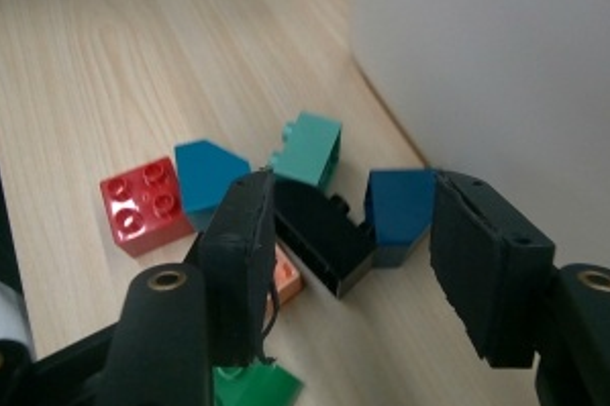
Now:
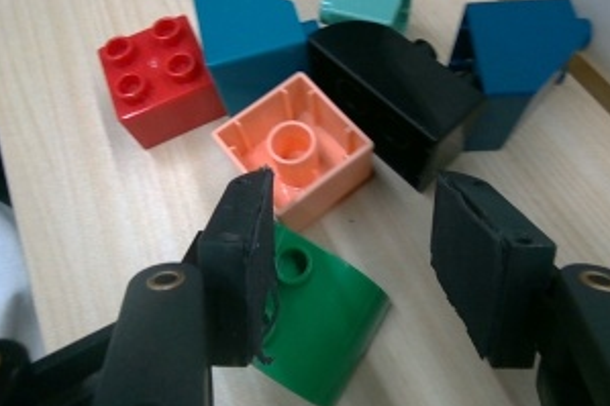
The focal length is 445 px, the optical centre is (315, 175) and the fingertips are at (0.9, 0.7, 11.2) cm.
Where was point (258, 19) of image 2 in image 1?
[222, 175]
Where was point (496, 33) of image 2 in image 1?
[389, 195]
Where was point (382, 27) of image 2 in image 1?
[310, 188]
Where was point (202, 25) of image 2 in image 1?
[181, 174]
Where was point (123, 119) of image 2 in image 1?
[118, 239]
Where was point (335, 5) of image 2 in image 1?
[279, 164]
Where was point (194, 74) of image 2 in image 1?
[174, 210]
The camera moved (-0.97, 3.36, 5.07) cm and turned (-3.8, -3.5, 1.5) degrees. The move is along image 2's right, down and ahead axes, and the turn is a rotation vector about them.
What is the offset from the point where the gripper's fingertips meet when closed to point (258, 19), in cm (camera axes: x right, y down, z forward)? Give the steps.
In image 1: (222, 175)
Lens distortion: small
Without the rotation = (222, 175) rotated by (3.8, 3.5, -1.5) degrees = (250, 148)
Parallax in y = 148 - 19 = 129 px
Pixels from centre = 148 - 175 = -27 px
Depth = (focal length × move down - pixels from centre × move ahead) / parallax = (445 × 3.36 - (-27) × 5.07) / 129 = (1495.2 - (-136.89)) / 129 = 1632.09 / 129 = 12.7 cm
Right of the camera = (x - centre x) × depth / focal length = (258 - 315) × 12.7 / 445 = -1.6 cm
Down from the camera = (y - centre y) × depth / focal length = (19 - 175) × 12.7 / 445 = -4.5 cm
Offset = (right, down, depth) - fingertips = (-1.6, -4.5, 12.7) - (0.9, 0.7, 11.2) = (-2.5, -5.2, 1.5) cm
Is that point where the fingertips would close? no
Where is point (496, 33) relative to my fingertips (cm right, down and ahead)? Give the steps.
In image 1: (389, 195)
Lens distortion: small
Without the rotation = (389, 195) rotated by (3.8, 3.5, -1.5) degrees = (417, 163)
Parallax in y = 163 - 33 = 130 px
Pixels from centre = 163 - 175 = -12 px
Depth = (focal length × move down - pixels from centre × move ahead) / parallax = (445 × 3.36 - (-12) × 5.07) / 130 = (1495.2 - (-60.84)) / 130 = 1556.04 / 130 = 12.0 cm
Right of the camera = (x - centre x) × depth / focal length = (496 - 315) × 12.0 / 445 = 4.9 cm
Down from the camera = (y - centre y) × depth / focal length = (33 - 175) × 12.0 / 445 = -3.8 cm
Offset = (right, down, depth) - fingertips = (4.9, -3.8, 12.0) - (0.9, 0.7, 11.2) = (4.0, -4.5, 0.8) cm
Is that point where the fingertips would close? no
